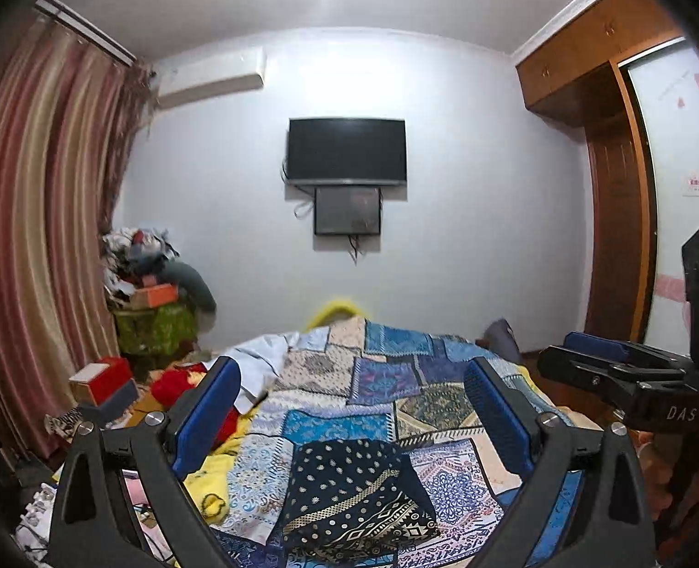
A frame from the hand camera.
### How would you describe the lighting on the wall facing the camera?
Bright, brightest near the top

### farther from camera: the folded dark navy garment seen at (355, 494) or the patchwork bedspread seen at (387, 389)?
patchwork bedspread

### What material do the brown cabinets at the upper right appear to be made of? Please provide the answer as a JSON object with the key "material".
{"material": "wood"}

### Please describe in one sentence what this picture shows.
The picture shows a cluttered bedroom with a patchwork-covered bed, a piece of dark patterned fabric lying on it, wall-mounted screens, striped curtains, and gripper jaws in the foreground.

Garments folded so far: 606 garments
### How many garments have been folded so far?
So far, 606 garments have been folded.

